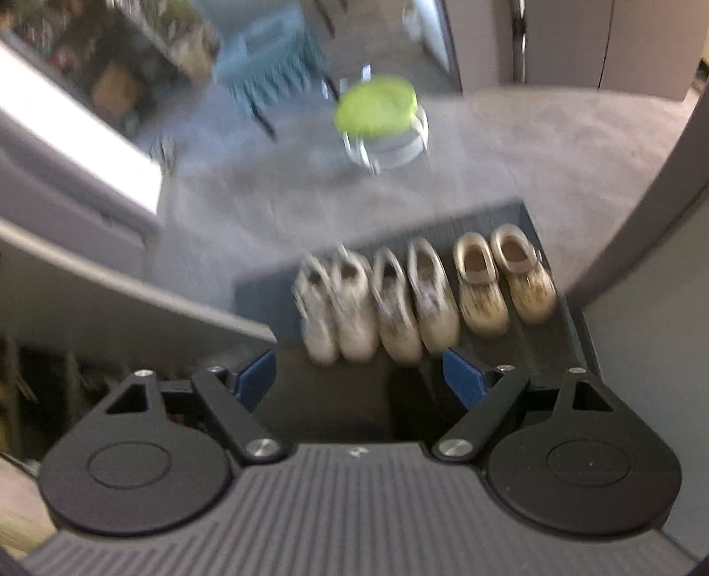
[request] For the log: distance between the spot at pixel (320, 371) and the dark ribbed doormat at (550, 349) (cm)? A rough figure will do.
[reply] 57 centimeters
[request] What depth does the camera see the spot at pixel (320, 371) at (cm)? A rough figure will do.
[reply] 84 centimeters
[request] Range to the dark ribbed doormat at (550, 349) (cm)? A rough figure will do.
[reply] 65 centimeters
